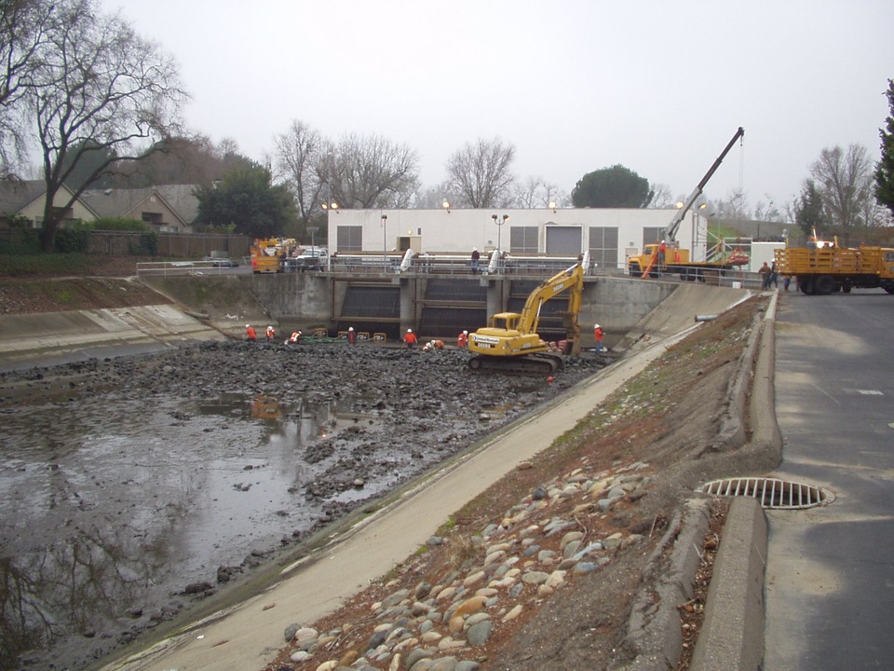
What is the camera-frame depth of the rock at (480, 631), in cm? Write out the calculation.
Edges: (479, 621), (479, 645)
Physical size across the line of sight ≈ 18.7 cm
Apparent size = 645 - 621 = 24 px
Focal length ≈ 780 px
Distance = focal length * physical size / apparent size = 780 * 18.7 / 24 = 607.8 cm
